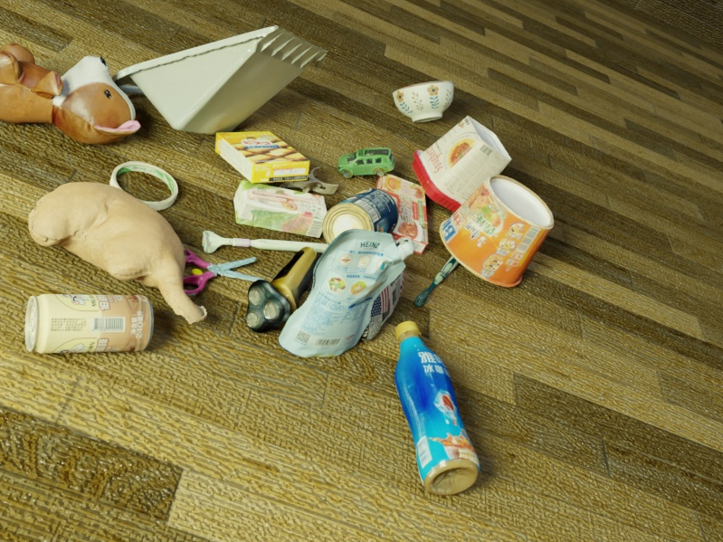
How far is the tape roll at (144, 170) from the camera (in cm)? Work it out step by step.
Edge pixels: (116, 166), (175, 200)
Physical span ≈ 8.9 cm
Span in pixels = √((175 − 116)² + (200 − 166)²) = 68 px
Focal length ≈ 830 px
Distance from the camera = focal length × physical span ÷ span in pixels = 830 × 8.9 ÷ 68 = 108.6 cm
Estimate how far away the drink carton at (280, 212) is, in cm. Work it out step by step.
Edge pixels: (233, 199), (324, 216)
Physical span ≈ 12.7 cm
Span in pixels = √((324 − 233)² + (216 − 199)²) = 93 px
Distance from the camera = focal length × physical span ÷ span in pixels = 830 × 12.7 ÷ 93 = 113.3 cm
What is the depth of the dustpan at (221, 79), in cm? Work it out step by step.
Edge pixels: (150, 101), (327, 52)
Physical span ≈ 26.0 cm
Span in pixels = √((327 − 150)² + (101 − 52)²) = 184 px
Distance from the camera = focal length × physical span ÷ span in pixels = 830 × 26.0 ÷ 184 = 117.3 cm
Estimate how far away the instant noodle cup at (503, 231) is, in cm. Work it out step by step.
Edge pixels: (526, 186), (467, 269)
Physical span ≈ 15.4 cm
Span in pixels = √((526 − 467)² + (269 − 186)²) = 102 px
Distance from the camera = focal length × physical span ÷ span in pixels = 830 × 15.4 ÷ 102 = 125.3 cm
